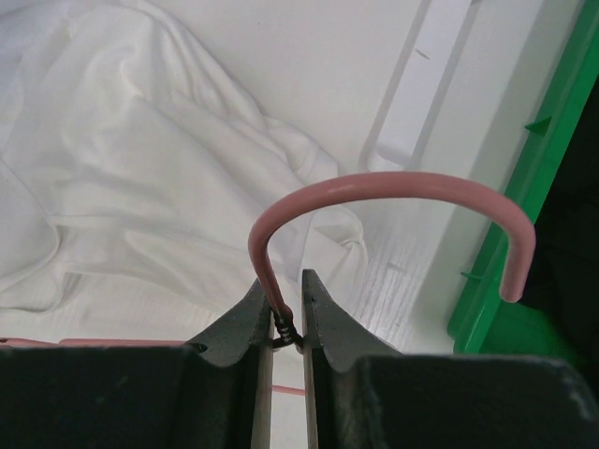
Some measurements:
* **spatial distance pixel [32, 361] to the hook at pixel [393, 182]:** 5.8 centimetres
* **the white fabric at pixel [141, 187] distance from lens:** 28.8 centimetres
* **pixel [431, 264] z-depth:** 28.8 centimetres
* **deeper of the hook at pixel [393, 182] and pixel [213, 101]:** pixel [213, 101]
